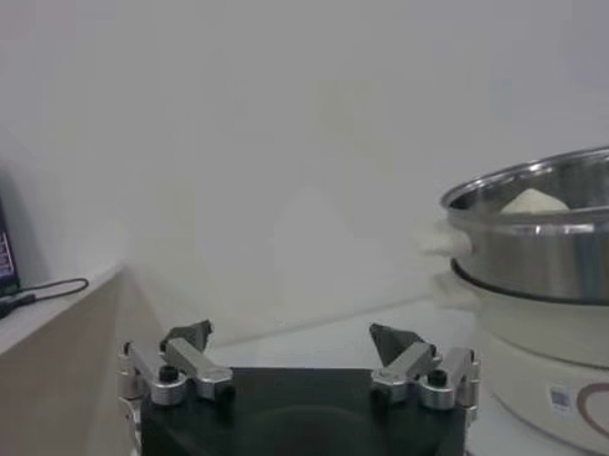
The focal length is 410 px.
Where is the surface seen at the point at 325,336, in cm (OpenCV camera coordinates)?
(3.4, 18.2, 68.9)

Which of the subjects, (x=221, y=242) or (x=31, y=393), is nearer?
(x=221, y=242)

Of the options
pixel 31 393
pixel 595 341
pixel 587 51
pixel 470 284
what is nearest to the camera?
pixel 595 341

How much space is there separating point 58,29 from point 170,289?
48.7 centimetres

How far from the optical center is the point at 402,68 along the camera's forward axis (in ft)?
2.19

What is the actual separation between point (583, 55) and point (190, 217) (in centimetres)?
68.1

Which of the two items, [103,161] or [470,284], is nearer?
[470,284]

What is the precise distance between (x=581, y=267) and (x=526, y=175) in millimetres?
232

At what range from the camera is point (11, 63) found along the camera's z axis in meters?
0.67

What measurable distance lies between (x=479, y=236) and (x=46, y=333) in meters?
0.78

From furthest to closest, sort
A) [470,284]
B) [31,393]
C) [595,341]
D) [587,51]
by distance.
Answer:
[31,393]
[587,51]
[470,284]
[595,341]

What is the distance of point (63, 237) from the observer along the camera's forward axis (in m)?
0.72

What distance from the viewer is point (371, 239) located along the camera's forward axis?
0.72m

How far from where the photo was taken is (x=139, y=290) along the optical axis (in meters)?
0.74

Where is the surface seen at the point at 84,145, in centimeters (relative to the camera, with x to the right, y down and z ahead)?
(-38.8, -14.5, 69.2)

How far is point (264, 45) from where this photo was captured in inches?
26.07

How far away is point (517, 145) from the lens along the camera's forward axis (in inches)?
26.99

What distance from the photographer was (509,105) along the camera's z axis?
2.212 feet

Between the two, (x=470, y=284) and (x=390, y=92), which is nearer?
(x=470, y=284)

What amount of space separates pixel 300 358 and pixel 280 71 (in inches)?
18.30

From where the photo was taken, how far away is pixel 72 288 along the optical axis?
1.945ft

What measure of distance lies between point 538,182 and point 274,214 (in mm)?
391

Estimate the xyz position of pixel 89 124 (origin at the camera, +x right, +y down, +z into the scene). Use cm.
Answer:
(-37.6, -18.1, 68.6)
